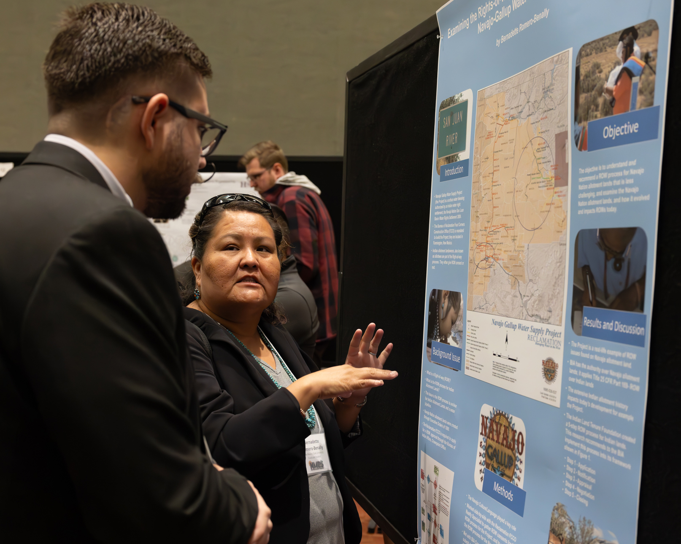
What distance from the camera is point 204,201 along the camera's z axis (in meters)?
5.19

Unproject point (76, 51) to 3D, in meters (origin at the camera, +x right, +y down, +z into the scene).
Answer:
(-0.40, -0.34, 0.89)

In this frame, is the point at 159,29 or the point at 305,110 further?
the point at 305,110

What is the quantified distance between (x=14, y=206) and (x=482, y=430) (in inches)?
43.7

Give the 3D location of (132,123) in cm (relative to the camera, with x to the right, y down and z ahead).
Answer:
(-32, -23, 91)

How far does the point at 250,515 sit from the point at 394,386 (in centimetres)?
112

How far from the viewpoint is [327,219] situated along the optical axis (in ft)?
12.6

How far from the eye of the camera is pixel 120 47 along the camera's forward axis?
895mm

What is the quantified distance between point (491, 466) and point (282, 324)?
2.94ft

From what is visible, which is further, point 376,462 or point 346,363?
point 376,462

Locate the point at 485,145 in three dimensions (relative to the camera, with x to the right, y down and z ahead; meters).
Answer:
(0.35, -0.31, 1.43)

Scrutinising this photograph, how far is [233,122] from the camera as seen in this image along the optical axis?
602cm

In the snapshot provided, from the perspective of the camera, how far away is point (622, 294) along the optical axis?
1.02 m

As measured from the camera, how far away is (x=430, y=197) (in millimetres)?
1745

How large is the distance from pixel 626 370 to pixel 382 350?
3.95 feet

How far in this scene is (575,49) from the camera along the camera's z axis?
1.13m

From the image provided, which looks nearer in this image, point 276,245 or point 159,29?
point 159,29

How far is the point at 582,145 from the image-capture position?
1.10 metres

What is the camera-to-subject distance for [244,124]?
603cm

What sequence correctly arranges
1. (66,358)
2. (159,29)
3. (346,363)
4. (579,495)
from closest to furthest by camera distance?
(66,358)
(159,29)
(579,495)
(346,363)

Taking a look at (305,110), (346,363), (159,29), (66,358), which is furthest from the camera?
(305,110)

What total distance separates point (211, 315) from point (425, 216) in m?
0.70

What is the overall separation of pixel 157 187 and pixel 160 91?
0.15 meters
